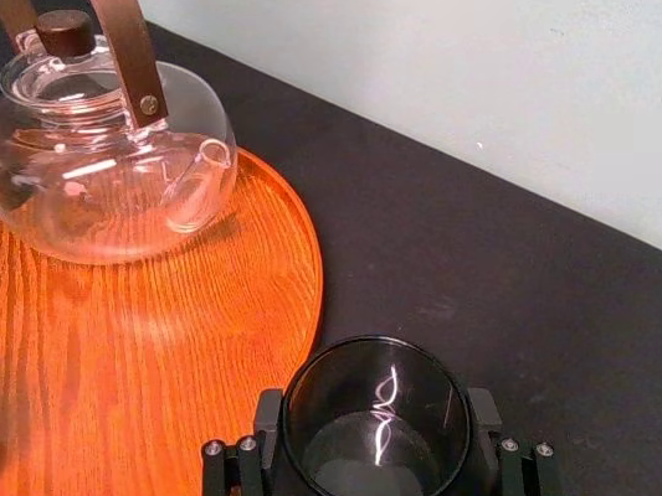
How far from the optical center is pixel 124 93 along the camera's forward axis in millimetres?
235

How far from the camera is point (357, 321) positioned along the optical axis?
0.269 meters

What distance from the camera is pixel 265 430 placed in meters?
0.160

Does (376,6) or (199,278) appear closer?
(199,278)

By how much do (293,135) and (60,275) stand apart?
0.206 m

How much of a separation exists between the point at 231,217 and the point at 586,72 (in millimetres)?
241

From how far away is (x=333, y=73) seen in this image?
43.8cm

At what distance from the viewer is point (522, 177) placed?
35.8cm

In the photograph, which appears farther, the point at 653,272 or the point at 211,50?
the point at 211,50

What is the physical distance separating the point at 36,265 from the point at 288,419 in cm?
21.4

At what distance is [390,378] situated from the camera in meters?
0.196

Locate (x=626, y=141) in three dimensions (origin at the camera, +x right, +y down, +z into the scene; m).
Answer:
(0.183, -0.066, 0.293)

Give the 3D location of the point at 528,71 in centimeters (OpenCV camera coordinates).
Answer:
(12.9, -11.6, 31.4)

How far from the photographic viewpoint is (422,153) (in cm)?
39.1

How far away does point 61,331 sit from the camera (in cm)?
26.5

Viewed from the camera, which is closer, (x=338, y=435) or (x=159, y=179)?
(x=338, y=435)

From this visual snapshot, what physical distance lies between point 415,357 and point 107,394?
0.151m
